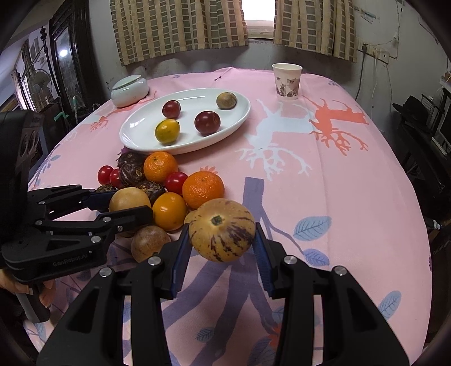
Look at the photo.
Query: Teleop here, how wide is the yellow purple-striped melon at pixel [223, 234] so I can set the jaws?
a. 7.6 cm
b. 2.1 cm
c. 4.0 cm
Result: c. 4.0 cm
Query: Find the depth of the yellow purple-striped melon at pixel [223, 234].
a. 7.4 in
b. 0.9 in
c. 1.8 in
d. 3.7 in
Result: d. 3.7 in
